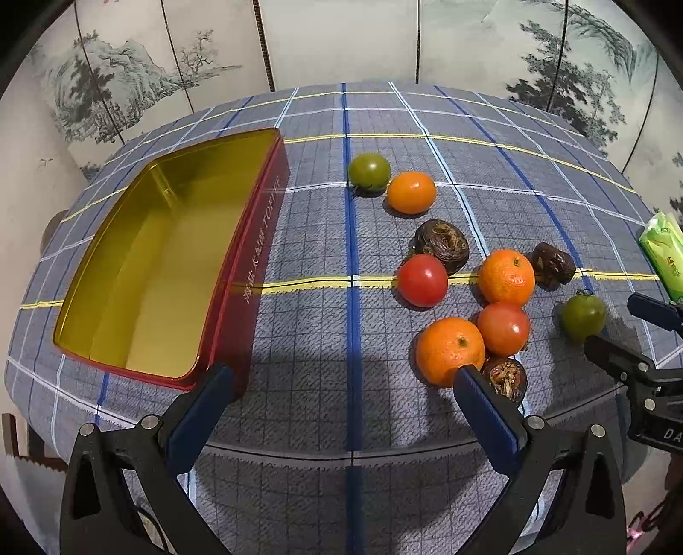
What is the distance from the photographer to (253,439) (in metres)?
0.123

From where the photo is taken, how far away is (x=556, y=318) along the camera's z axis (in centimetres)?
14.6

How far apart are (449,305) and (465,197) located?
0.384 feet

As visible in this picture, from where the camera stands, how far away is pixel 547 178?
0.781ft

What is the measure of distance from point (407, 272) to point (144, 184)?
0.951 feet

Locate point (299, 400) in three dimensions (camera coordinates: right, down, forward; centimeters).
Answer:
(-2.3, 6.2, 13.5)

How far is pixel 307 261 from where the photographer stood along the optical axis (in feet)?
0.608

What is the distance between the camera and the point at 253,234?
0.518 ft

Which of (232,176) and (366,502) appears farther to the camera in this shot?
(232,176)

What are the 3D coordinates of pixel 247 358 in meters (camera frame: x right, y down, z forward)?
(-0.056, 0.041, 0.145)

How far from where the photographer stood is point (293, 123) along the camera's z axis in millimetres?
325

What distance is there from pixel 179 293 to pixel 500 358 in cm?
22.9

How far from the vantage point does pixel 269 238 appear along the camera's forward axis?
19.1cm

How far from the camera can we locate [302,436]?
124mm

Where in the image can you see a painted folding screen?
(342,43)

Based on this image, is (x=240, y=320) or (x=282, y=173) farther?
(x=282, y=173)

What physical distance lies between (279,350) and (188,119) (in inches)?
23.99
